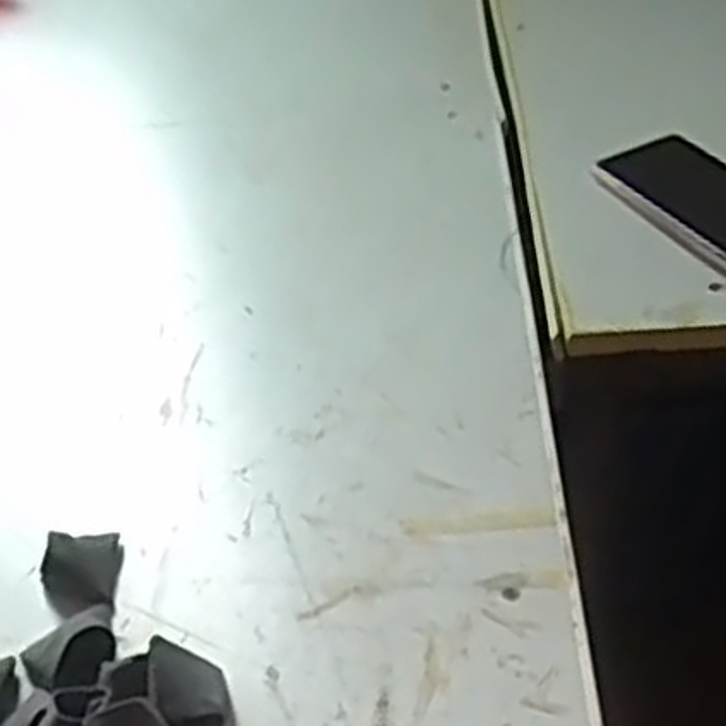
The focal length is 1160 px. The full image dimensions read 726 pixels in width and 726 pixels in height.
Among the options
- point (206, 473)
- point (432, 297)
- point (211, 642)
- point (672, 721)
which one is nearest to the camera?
point (211, 642)

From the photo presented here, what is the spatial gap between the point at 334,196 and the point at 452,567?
0.33m

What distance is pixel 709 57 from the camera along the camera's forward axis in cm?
88.2

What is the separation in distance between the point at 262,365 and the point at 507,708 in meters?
0.27

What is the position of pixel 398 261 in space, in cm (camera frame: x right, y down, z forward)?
(2.2, -6.4, 73.0)

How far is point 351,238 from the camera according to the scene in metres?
0.75

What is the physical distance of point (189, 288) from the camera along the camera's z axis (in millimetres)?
734

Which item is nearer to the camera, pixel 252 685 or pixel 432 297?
pixel 252 685

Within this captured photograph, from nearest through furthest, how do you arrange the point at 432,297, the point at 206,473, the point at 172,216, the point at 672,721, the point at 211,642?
the point at 211,642 → the point at 206,473 → the point at 432,297 → the point at 172,216 → the point at 672,721

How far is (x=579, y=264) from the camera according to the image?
720 millimetres

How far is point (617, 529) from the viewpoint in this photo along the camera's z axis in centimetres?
86.9

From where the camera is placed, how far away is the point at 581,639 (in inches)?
19.79

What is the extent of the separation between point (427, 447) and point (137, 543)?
155mm

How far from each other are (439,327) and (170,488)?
0.605 ft

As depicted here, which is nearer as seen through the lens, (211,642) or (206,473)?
(211,642)

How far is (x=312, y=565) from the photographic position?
1.831 ft

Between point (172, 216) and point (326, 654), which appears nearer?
point (326, 654)

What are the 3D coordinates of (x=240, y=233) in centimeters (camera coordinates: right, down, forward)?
(-8.1, -8.5, 77.0)

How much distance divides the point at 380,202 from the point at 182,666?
0.39 m

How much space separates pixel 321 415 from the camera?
0.63m

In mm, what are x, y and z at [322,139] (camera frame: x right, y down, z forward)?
(-29, -161, 842)

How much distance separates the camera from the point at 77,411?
2.150 feet

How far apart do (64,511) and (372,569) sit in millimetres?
165
